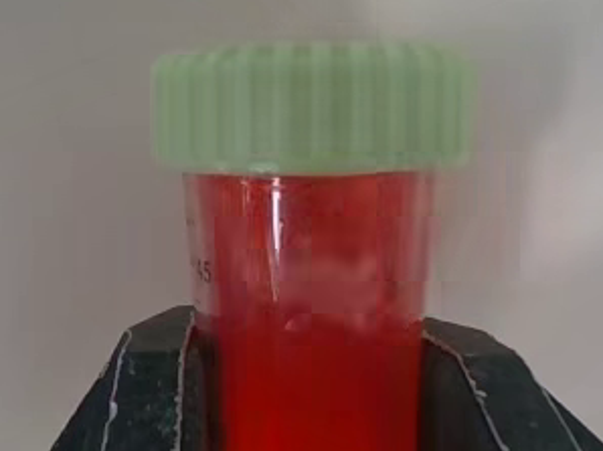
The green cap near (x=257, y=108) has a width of 12 mm.
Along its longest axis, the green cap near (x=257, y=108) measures 34 mm.
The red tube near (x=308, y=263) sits 78 mm from the camera.
